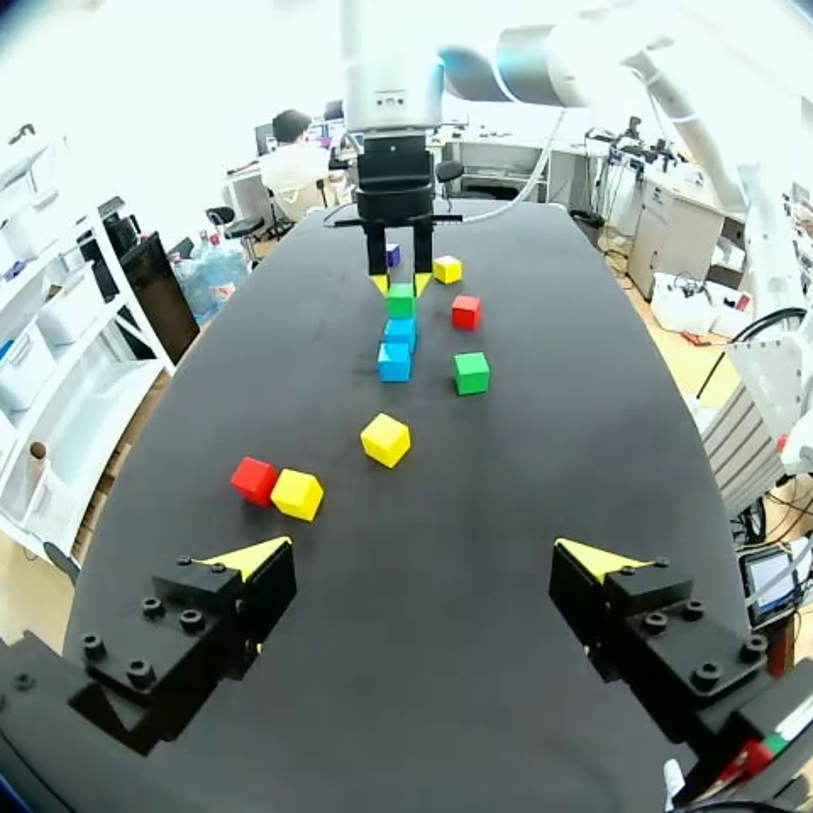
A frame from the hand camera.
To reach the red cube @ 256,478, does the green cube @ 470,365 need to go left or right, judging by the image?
left
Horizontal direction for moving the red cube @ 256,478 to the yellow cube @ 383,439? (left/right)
right
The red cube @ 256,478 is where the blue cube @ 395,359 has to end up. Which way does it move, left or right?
left
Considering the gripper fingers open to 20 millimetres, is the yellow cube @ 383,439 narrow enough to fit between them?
No.
